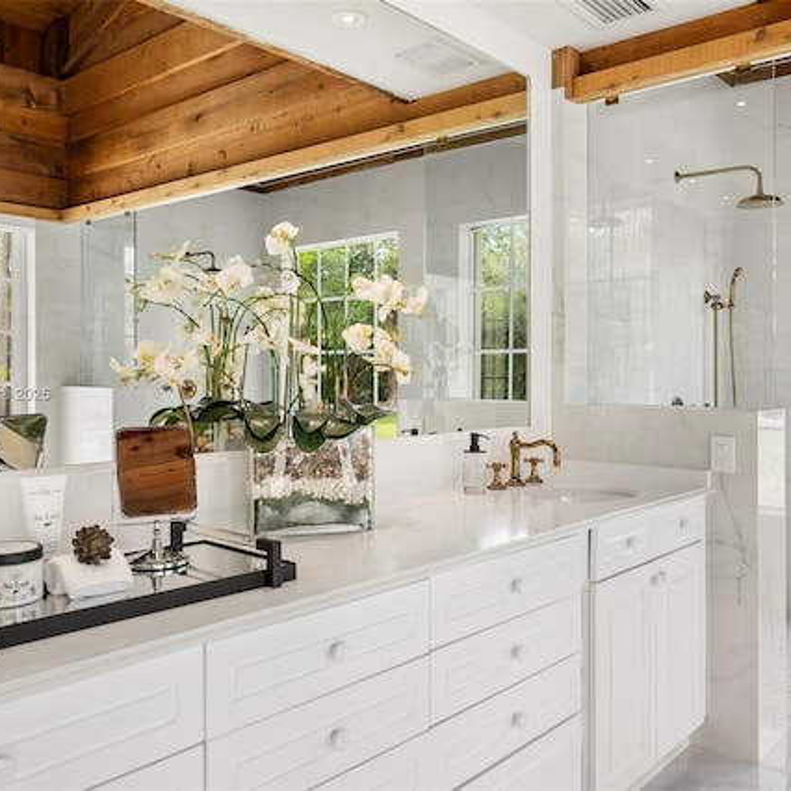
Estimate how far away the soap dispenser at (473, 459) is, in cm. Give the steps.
Edge pixels: (475, 431), (474, 494)
Actual span ≈ 19.7 cm
Apparent span = √((475 - 474)² + (494 - 431)²) = 63 px
Focal length ≈ 810 px
Depth = focal length × actual span / apparent span = 810 × 19.7 / 63 = 253.3 cm
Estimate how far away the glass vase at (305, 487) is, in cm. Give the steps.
Edge pixels: (251, 483), (373, 483)
Actual span ≈ 28.2 cm
Apparent span = 373 - 251 = 122 px
Depth = focal length × actual span / apparent span = 810 × 28.2 / 122 = 187.2 cm
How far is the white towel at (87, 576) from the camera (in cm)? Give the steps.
Edge pixels: (46, 579), (132, 571)
Actual span ≈ 13.5 cm
Apparent span = √((132 - 46)² + (579 - 571)²) = 86 px
Depth = focal length × actual span / apparent span = 810 × 13.5 / 86 = 127.2 cm
